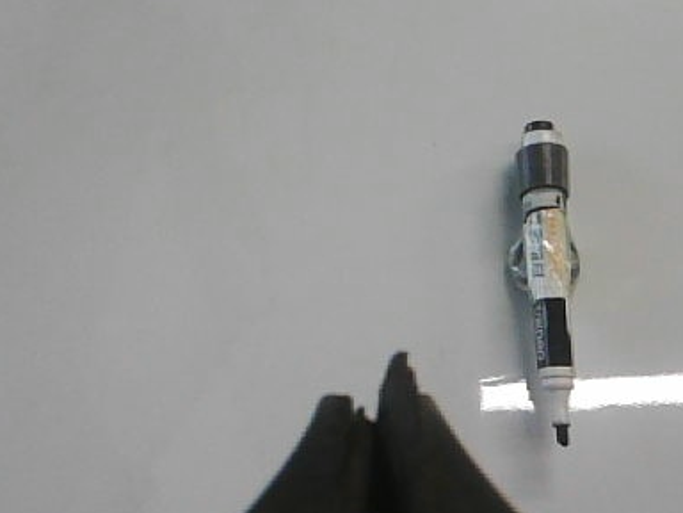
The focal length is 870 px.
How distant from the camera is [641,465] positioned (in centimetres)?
35.8

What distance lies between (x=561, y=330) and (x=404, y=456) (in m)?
0.26

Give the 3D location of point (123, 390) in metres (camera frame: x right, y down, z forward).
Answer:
(-0.095, 0.059, 0.388)

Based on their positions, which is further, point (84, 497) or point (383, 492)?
point (84, 497)

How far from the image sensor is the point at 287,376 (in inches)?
15.03

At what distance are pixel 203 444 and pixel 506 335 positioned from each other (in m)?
0.14

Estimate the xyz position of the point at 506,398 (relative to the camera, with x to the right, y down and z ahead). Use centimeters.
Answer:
(7.0, 6.0, 37.0)

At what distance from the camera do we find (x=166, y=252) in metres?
0.40

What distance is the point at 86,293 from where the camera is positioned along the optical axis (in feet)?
1.32

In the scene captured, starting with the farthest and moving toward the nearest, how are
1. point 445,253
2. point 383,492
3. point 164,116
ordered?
point 164,116 > point 445,253 > point 383,492

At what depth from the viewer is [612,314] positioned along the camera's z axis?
1.226 feet

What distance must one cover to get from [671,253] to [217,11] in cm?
24.2

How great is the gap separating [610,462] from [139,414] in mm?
202

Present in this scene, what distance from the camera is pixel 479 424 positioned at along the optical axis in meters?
0.37

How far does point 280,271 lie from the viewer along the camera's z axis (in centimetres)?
39.4

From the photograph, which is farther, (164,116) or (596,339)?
(164,116)

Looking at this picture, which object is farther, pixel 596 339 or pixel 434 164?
pixel 434 164

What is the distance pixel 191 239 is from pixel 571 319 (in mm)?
174

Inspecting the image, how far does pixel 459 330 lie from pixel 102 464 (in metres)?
0.16

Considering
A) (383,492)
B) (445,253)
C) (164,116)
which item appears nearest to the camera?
(383,492)

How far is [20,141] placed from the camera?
42.4 centimetres

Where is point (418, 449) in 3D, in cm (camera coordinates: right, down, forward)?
(0.9, 2.3, 10.2)

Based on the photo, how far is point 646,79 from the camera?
39.7 cm
